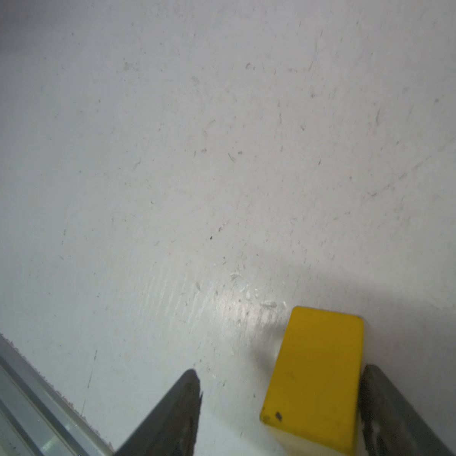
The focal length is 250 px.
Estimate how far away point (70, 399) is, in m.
0.16
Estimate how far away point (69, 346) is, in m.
0.16
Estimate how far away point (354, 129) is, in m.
0.10
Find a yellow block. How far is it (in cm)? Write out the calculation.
Location: (308, 414)
Edges: (271, 379), (358, 385)
Size in the image = sqrt((358 - 271)**2 + (385 - 379)**2) = 87 px
Actual size ~ 2.6 cm
Depth = focal length * actual size / size in the image = 250 * 2.6 / 87 = 7.5 cm
